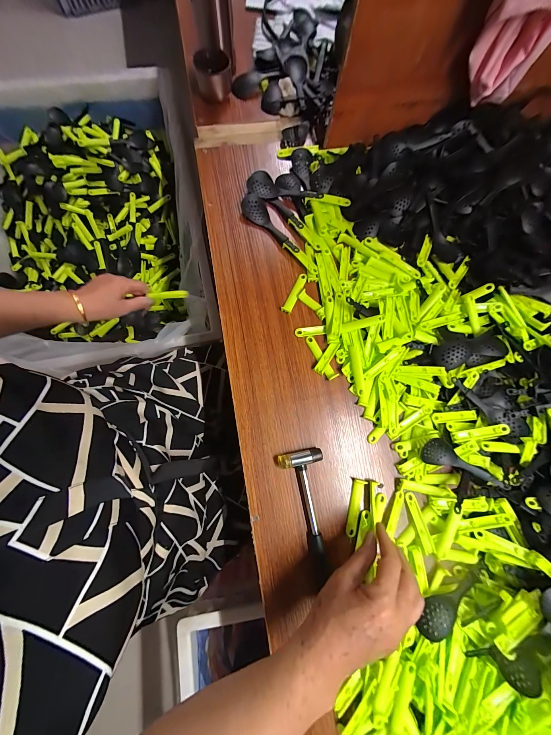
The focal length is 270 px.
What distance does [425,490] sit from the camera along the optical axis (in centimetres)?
38.3

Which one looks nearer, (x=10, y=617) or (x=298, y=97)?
(x=10, y=617)

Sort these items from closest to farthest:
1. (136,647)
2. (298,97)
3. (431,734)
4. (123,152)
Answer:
(431,734) < (136,647) < (298,97) < (123,152)

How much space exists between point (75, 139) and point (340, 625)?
1.212m

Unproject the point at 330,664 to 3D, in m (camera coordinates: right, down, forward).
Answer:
(0.052, 0.283, 0.254)

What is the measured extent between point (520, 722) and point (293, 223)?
2.289ft

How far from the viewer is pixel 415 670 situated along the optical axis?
12.48 inches

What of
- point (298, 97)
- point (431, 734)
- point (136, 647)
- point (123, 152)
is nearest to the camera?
point (431, 734)

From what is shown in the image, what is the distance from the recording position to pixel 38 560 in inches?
6.73

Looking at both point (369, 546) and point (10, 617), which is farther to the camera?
point (369, 546)

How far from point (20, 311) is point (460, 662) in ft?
2.477

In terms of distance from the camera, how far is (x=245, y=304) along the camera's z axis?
424 millimetres

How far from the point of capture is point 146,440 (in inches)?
15.01

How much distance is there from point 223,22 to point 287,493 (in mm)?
784

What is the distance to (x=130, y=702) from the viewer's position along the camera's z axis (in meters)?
0.357

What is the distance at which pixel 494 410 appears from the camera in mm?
395

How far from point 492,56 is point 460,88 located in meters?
0.060

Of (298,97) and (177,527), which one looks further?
(298,97)

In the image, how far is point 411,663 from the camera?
32.2cm

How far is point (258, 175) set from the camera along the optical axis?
0.463 metres

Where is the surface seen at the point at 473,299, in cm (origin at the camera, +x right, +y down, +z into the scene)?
(30.6, -10.5, 41.3)

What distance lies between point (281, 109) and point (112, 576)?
0.713 metres

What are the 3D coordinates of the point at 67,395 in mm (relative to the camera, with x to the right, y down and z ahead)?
(-188, 25, 241)
